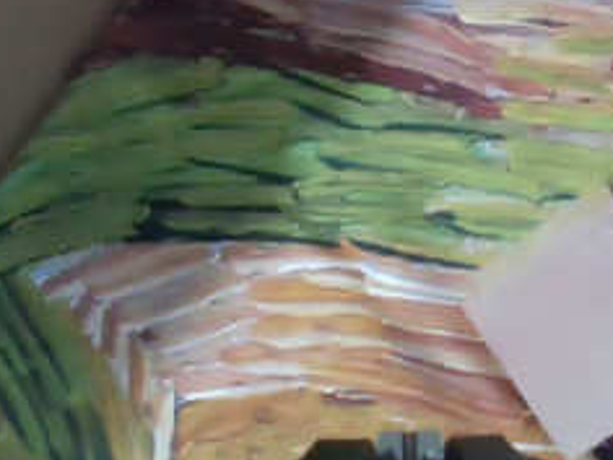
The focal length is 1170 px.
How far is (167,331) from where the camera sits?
445 mm

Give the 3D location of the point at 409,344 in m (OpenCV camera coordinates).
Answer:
(0.037, 0.041, 0.427)

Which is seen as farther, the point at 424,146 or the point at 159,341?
the point at 159,341

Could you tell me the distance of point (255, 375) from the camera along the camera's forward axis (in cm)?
44.0

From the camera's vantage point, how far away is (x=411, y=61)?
1.363 ft

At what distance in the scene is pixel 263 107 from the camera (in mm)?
427

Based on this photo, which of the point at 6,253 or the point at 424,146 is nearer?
the point at 424,146

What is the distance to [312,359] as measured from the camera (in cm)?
43.6

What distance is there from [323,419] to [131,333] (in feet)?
0.255

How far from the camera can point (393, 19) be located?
1.361 ft

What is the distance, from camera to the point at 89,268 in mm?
446

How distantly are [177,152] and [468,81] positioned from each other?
0.109 meters

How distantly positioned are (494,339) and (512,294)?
1.5 cm

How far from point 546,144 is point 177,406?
0.166m

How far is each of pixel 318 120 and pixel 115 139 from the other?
2.94 inches

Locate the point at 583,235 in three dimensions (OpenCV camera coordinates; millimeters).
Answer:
(84, 2, 353)

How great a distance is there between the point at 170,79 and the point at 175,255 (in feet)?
0.213

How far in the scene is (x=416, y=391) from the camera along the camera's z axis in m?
0.429

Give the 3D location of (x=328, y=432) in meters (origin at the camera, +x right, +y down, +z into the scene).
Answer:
(0.009, 0.074, 0.438)

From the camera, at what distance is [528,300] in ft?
1.177
